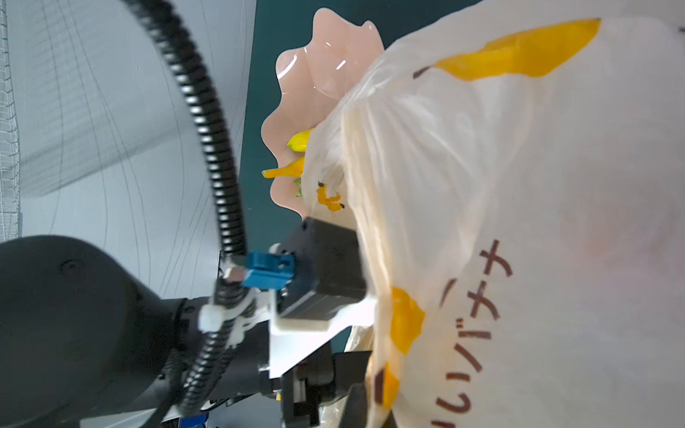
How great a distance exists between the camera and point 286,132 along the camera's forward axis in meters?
0.47

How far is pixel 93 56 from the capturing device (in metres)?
0.54

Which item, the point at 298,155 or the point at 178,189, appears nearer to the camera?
the point at 298,155

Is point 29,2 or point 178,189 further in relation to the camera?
point 178,189

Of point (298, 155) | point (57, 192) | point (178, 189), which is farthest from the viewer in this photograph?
point (178, 189)

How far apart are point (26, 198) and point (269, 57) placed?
0.47 m

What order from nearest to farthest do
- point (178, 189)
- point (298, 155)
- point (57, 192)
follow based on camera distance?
1. point (298, 155)
2. point (57, 192)
3. point (178, 189)

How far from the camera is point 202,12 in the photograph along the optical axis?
60.7cm

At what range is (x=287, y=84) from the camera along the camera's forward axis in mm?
466

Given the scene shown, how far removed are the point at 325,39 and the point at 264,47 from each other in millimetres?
246

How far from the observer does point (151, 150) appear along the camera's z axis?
63.0 cm

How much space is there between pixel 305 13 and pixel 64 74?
393 mm

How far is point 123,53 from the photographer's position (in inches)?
21.98

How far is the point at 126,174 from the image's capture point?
0.62 m

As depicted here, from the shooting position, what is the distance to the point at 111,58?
55.0cm

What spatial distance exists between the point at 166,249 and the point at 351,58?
57.6 centimetres

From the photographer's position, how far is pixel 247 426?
2.289 feet

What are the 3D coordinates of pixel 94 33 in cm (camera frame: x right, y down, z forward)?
(-39.5, -26.7, 52.9)

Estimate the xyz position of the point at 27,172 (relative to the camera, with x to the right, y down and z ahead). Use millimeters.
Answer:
(-514, -62, 533)

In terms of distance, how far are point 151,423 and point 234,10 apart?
2.200ft

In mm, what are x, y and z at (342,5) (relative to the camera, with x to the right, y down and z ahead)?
(1, -276, 460)

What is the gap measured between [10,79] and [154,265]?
377 millimetres

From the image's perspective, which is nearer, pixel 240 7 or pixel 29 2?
pixel 29 2
